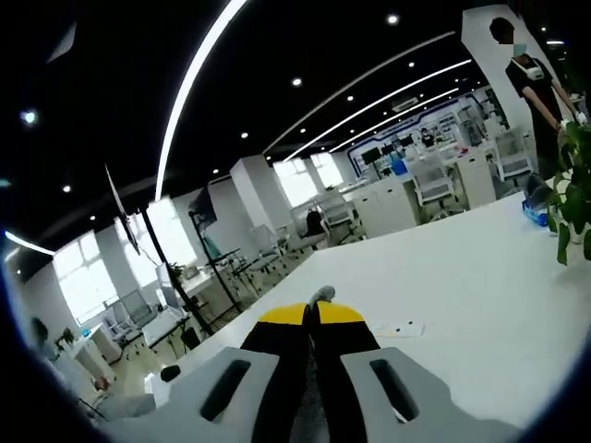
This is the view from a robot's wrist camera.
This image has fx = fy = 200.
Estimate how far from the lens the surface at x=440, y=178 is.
About 77.7 inches.
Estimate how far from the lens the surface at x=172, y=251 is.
About 151.4 inches.
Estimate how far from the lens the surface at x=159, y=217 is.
About 151.9 inches.
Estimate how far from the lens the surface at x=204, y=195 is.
About 69.2 inches.
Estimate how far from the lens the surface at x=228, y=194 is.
About 206.2 inches.
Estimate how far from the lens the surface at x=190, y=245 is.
About 166.6 inches.
